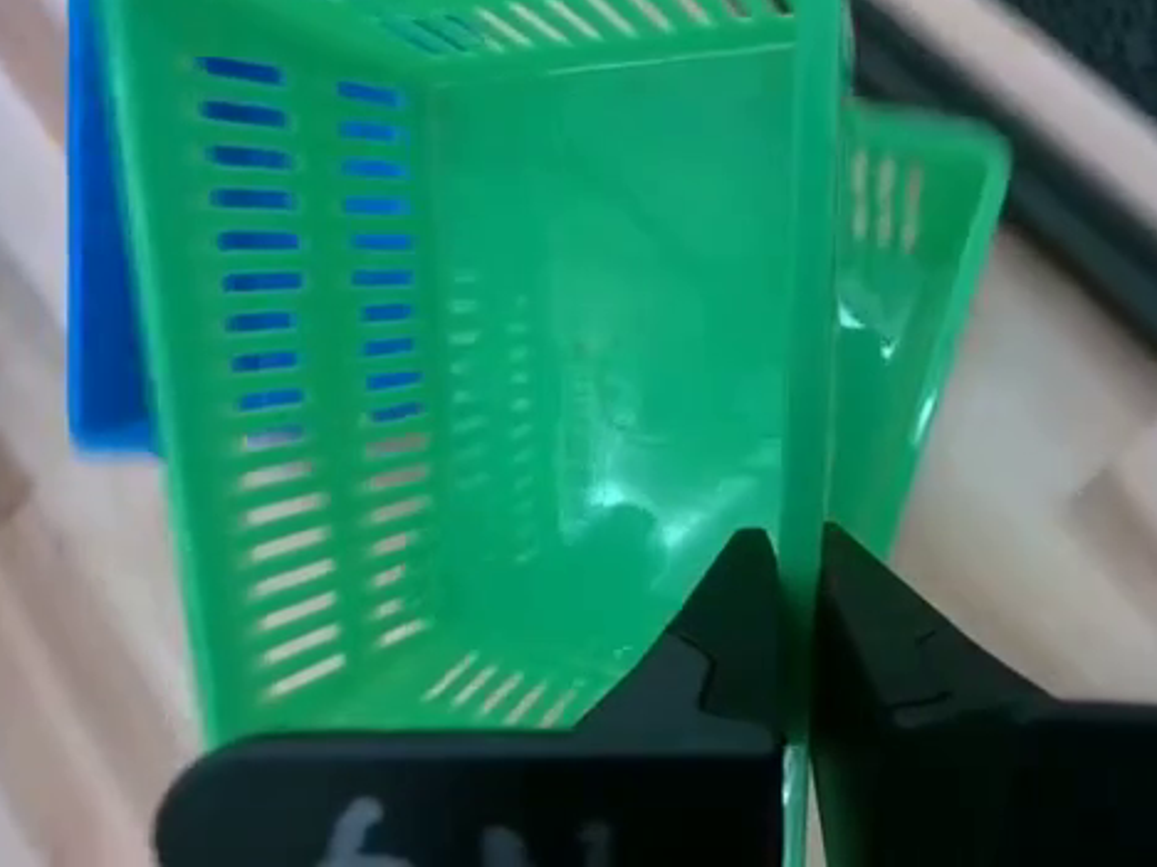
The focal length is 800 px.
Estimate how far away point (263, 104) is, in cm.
14.4
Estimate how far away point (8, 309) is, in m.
0.341
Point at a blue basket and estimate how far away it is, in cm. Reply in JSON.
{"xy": [107, 381], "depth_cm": 24.3}
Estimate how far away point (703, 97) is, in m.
0.156
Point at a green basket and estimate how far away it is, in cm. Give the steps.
Pixel: (503, 203)
Opposite edges: (152, 361), (957, 326)
Span in the image = √((957 − 152)² + (361 − 326)²) = 806 px
Physical span ≈ 16.5 cm
Depth = focal length × physical span / span in the image = 800 × 16.5 / 806 = 16.4 cm
